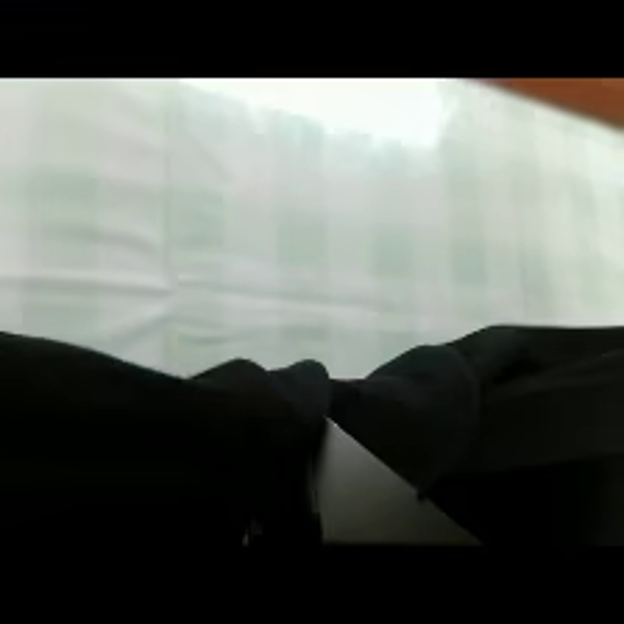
If you measured from the camera, would pixel (502, 176) or pixel (137, 135) be closer?
=> pixel (137, 135)
What's the camera depth reading for pixel (146, 179), in inches?
=> 15.4
Measure the straight-line distance from pixel (137, 135) to pixel (502, 176). [inches]
=> 12.3
Which is farther away in this picture, pixel (555, 229) or pixel (279, 313)?
=> pixel (555, 229)
Is pixel (188, 123) set back farther from the camera than pixel (469, 118)?
=> nope
